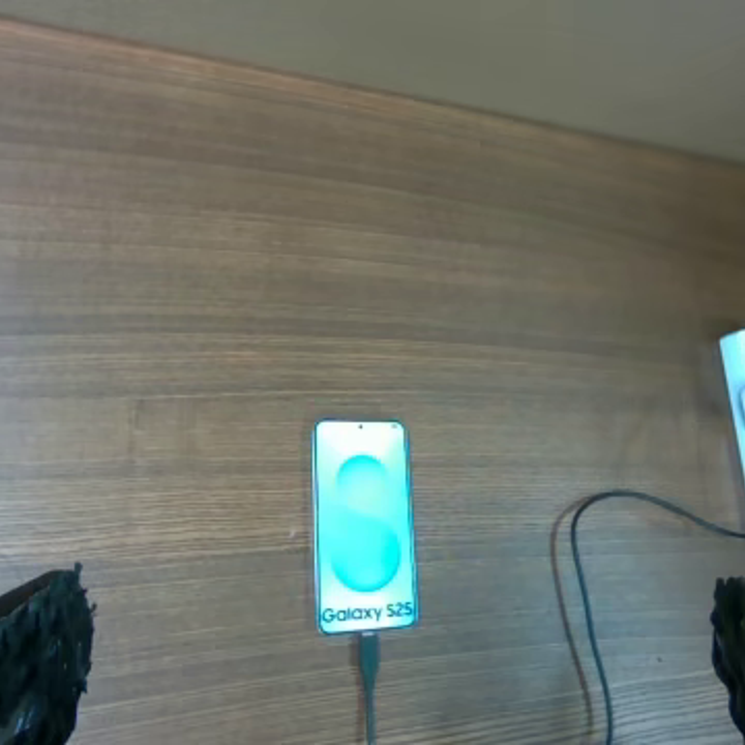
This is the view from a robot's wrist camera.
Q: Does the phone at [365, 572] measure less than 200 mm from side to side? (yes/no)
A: Yes.
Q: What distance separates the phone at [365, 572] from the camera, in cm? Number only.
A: 46.2
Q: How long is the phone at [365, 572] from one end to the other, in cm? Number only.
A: 14.2
